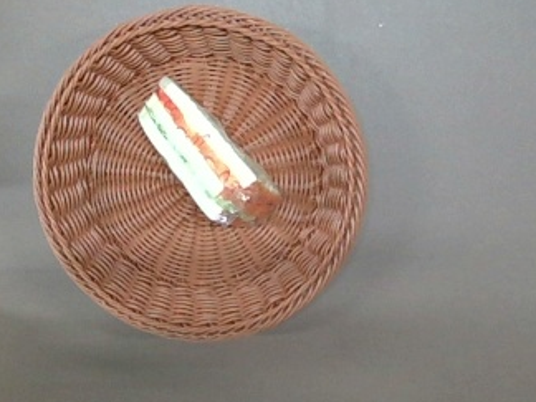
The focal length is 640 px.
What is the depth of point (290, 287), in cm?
59.2
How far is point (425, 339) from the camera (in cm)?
64.7
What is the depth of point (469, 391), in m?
0.657
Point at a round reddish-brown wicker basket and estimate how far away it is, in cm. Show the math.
Position in the image: (88, 230)
Edges: (33, 173), (366, 173)
Apparent size = 366 - 33 = 333 px
Actual size ~ 29.2 cm
Depth = focal length * actual size / apparent size = 640 * 29.2 / 333 = 56.1 cm
